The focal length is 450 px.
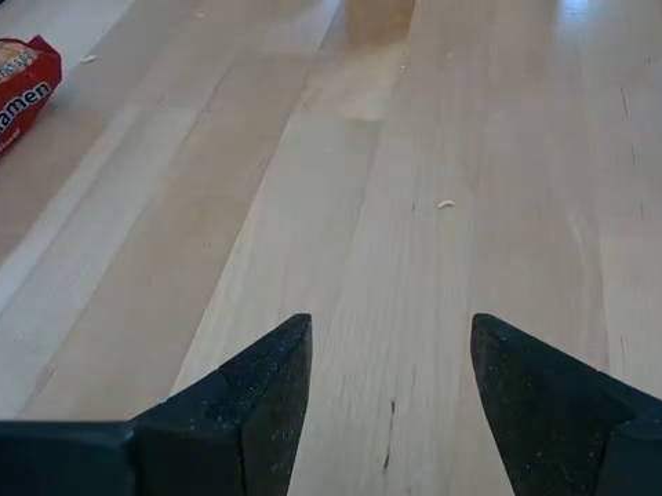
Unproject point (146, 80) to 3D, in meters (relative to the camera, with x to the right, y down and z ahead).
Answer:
(-0.103, -0.094, 0.256)

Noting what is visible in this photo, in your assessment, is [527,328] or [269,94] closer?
[527,328]

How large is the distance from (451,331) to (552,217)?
6.7 cm

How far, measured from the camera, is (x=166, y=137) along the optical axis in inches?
8.91

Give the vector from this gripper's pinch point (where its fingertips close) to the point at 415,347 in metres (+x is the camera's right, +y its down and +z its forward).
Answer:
(0.015, 0.014, 0.043)

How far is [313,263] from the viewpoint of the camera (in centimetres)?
17.5

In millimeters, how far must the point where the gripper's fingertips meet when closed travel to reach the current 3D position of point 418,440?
49

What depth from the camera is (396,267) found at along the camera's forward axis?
0.170 metres

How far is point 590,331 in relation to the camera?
0.148m

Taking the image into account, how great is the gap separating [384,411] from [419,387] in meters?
0.014

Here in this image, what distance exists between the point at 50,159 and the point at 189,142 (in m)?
0.070

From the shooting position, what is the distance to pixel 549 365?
0.075 m

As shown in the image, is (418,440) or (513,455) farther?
(418,440)

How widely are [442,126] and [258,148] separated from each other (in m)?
0.088

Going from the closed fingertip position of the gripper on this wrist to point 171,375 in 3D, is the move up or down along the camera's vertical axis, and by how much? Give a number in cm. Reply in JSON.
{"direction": "down", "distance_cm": 2.4}

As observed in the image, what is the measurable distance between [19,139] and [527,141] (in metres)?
0.253

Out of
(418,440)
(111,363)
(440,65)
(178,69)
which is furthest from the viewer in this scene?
(178,69)

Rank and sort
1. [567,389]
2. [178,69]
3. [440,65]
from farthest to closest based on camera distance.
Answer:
[178,69], [440,65], [567,389]

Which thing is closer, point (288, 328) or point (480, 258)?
point (288, 328)

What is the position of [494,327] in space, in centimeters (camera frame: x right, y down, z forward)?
(3.6, 1.7, 9.6)

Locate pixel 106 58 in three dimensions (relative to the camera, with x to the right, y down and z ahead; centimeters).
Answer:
(-13.4, -11.4, 27.2)

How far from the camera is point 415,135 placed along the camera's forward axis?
209mm

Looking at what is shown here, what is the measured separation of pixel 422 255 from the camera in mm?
172

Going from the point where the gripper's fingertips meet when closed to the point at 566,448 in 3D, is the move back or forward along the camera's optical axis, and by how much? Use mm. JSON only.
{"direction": "back", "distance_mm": 43}

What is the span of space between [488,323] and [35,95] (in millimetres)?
247

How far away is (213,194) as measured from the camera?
0.201 metres

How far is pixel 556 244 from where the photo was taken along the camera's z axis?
0.169 m
